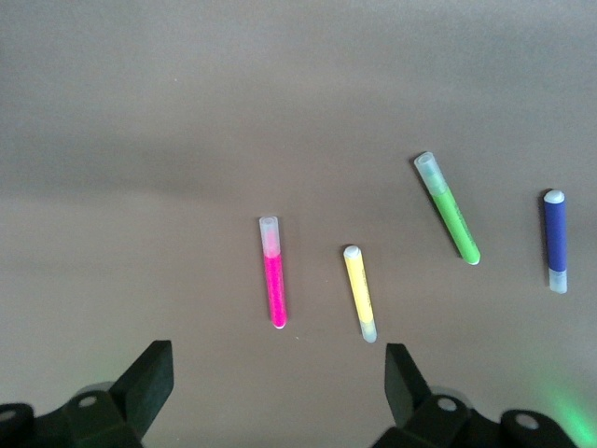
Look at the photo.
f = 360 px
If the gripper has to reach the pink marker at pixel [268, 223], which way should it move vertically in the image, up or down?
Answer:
up
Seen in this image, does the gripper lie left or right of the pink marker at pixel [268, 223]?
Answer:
right
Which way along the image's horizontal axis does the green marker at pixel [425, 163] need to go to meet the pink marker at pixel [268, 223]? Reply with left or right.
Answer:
left
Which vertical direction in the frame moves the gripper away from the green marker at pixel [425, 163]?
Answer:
down
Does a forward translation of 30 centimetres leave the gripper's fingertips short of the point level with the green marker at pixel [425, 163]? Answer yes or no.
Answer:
no
